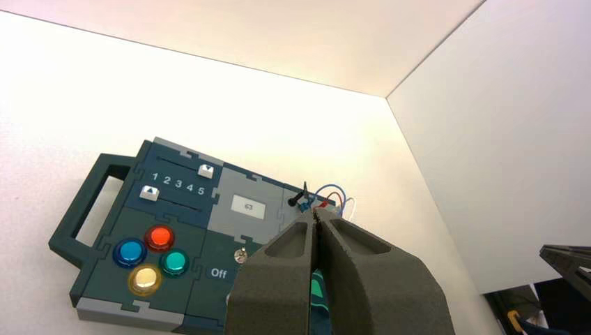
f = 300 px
### Need depth of the spot at pixel (463, 283) from the camera.
About 0.707 m

### Need depth of the spot at pixel (67, 38) from the camera.
About 0.515 m

### Need depth of the spot at pixel (260, 217) from the camera.
About 0.427 m

### Need depth of the spot at pixel (434, 127) from the camera.
About 0.822 m

### Need depth of the spot at pixel (206, 17) from the camera.
About 0.578 m

### Need depth of the spot at pixel (450, 129) from the camera.
About 0.783 m

### What's the depth to the spot at pixel (472, 81)?
About 0.736 m

